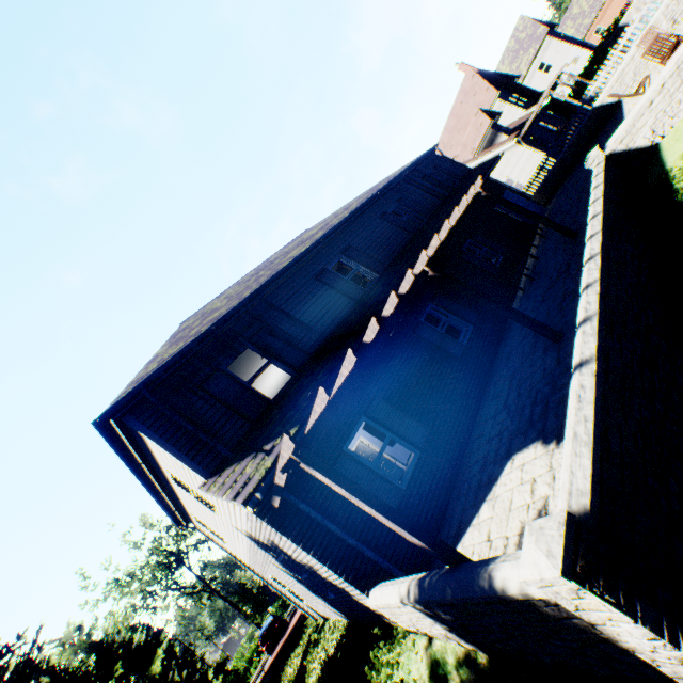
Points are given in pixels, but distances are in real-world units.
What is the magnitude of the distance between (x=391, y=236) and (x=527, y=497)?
10.7 m

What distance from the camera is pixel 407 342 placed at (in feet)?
33.2

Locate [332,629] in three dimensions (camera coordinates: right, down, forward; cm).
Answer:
(-27, 844, 1002)

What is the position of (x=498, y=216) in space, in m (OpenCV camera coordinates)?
(7.58, -6.04, 16.45)

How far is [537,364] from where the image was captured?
7105 mm

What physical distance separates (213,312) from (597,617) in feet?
36.3

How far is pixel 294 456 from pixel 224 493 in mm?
2664

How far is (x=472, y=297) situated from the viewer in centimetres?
703

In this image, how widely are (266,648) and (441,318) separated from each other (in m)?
24.7

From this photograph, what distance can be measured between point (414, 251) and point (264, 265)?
7.84 m

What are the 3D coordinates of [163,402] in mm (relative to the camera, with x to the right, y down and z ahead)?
(-3894, 1345, 7484)

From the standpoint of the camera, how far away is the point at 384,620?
264 inches

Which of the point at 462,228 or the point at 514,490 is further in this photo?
the point at 462,228

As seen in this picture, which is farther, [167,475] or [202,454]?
[167,475]

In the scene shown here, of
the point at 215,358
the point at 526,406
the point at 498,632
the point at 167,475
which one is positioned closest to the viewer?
the point at 498,632

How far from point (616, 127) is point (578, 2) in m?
64.2

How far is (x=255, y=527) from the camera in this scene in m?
7.40

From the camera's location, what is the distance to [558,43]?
39.4 m

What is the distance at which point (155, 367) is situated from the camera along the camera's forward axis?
8094mm

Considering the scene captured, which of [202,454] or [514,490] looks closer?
[514,490]

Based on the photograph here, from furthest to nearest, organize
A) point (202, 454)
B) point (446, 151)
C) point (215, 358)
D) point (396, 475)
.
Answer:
1. point (446, 151)
2. point (396, 475)
3. point (215, 358)
4. point (202, 454)

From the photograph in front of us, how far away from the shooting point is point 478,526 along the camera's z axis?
562cm

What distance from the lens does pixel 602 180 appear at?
7.11 meters
